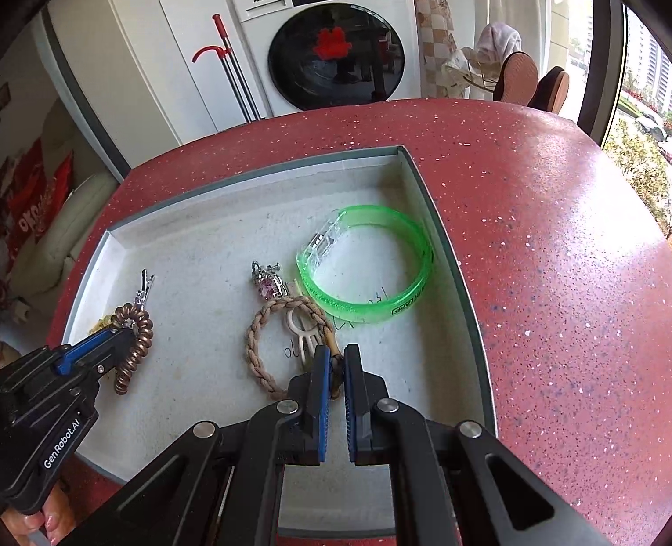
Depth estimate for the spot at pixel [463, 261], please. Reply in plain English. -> The camera is 15.3 centimetres from the spot at pixel [463, 261].
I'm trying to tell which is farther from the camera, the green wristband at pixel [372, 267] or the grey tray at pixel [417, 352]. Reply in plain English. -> Probably the green wristband.
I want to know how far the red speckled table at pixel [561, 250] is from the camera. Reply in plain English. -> Its depth is about 14.3 centimetres.
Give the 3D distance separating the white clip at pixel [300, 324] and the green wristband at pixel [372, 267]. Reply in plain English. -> I'd say 5.3 centimetres.
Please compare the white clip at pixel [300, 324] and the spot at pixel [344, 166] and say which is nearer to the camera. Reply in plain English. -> Should be the white clip at pixel [300, 324].
